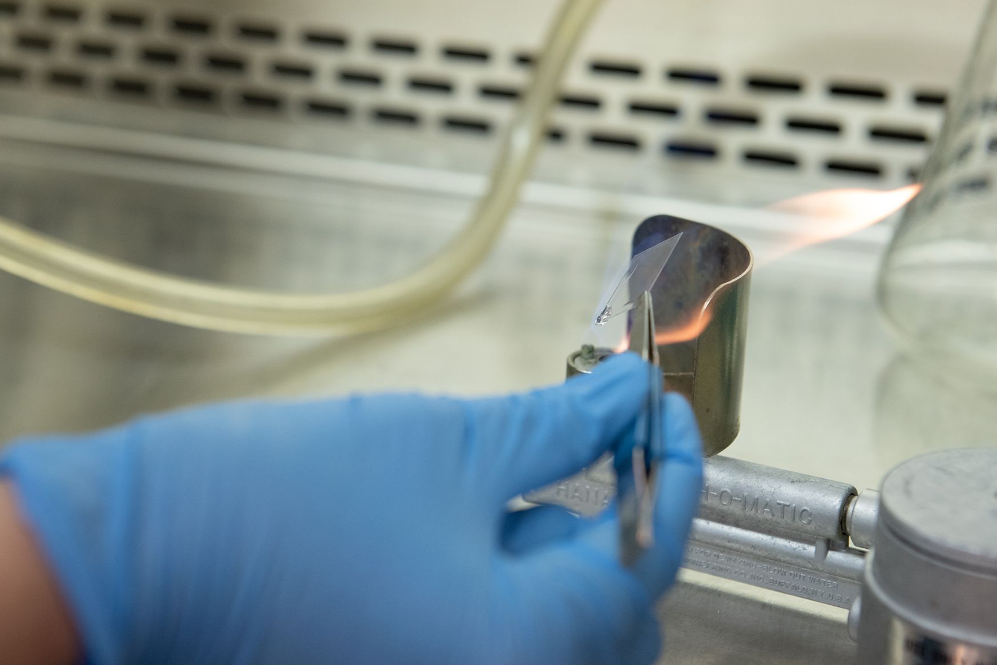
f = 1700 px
<question>For this image, determine the depth of the metal tweezers.</question>
<answer>Around 45.0 centimetres.</answer>
